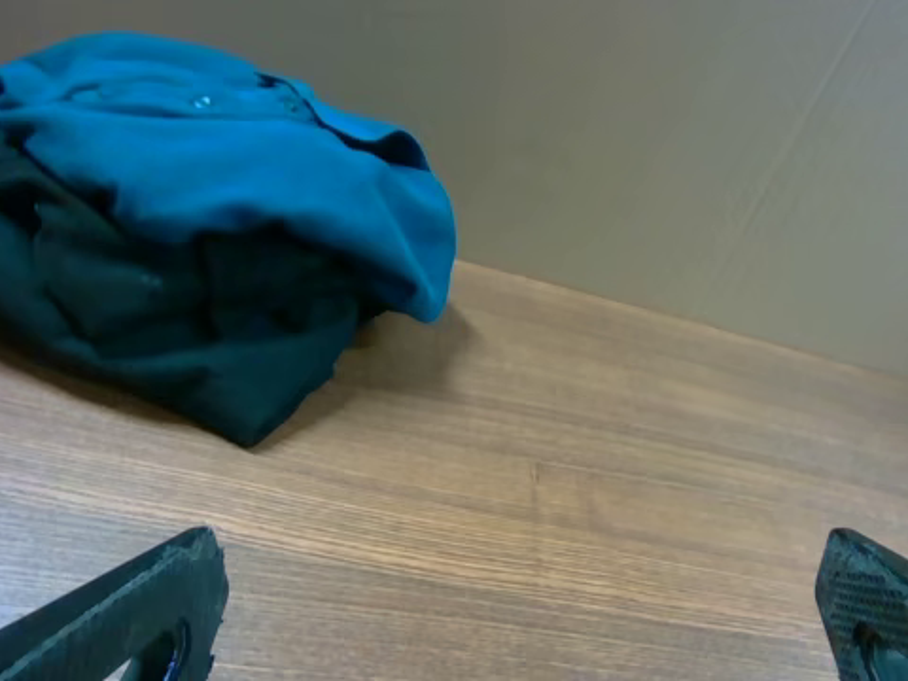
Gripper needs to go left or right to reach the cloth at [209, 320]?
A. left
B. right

A

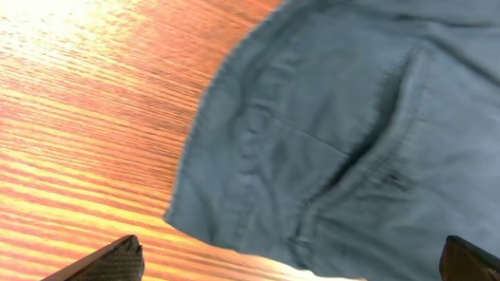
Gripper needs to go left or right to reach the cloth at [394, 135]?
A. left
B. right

B

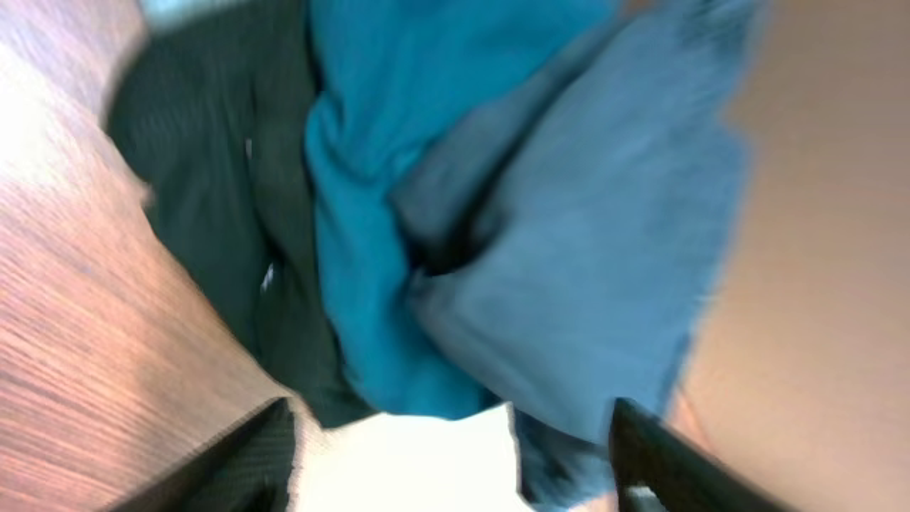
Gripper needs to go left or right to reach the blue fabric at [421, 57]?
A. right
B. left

B

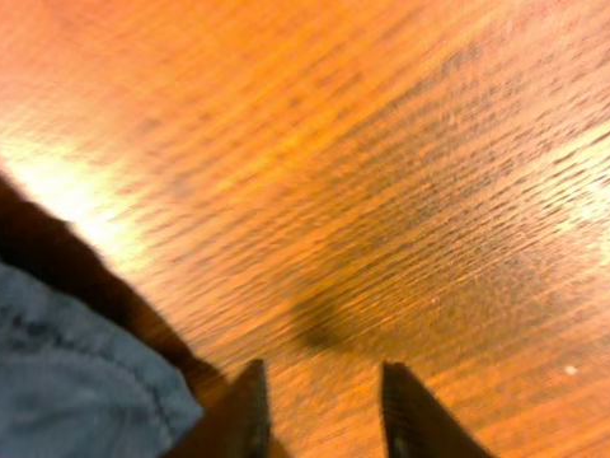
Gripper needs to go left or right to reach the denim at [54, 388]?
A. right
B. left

B

